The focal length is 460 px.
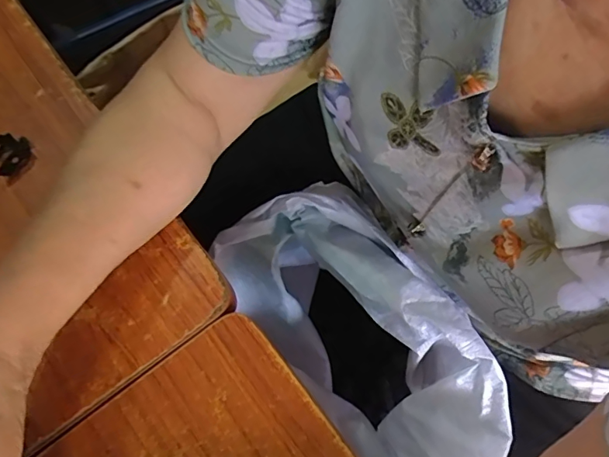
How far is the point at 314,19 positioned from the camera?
28.2cm

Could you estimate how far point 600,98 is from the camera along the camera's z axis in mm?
173

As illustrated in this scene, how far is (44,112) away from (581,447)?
0.45 meters

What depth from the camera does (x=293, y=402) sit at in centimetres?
29.9

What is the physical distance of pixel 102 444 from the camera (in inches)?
11.69

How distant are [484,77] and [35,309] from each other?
0.830 ft

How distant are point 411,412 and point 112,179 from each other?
335 mm

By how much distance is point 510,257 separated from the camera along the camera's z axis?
0.825 ft

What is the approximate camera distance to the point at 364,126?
0.964 feet

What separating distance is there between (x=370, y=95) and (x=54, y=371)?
27.0cm

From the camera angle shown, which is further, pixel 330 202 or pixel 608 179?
pixel 330 202

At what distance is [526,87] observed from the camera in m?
0.20

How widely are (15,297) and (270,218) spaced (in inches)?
8.75

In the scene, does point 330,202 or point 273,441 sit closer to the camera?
point 273,441

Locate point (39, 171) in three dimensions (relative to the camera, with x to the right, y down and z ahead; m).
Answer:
(-0.202, -0.043, 0.375)

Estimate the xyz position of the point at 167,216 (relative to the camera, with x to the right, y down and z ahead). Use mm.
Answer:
(-94, -8, 330)

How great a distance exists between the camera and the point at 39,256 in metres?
0.27

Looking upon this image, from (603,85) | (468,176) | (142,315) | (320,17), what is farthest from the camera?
(142,315)

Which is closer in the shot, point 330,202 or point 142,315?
point 142,315

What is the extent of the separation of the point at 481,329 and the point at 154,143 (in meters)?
0.32

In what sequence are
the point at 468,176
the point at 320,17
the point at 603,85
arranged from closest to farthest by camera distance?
the point at 603,85
the point at 468,176
the point at 320,17

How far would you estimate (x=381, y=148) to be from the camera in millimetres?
293

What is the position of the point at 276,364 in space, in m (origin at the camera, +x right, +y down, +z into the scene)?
(-0.018, 0.092, 0.309)
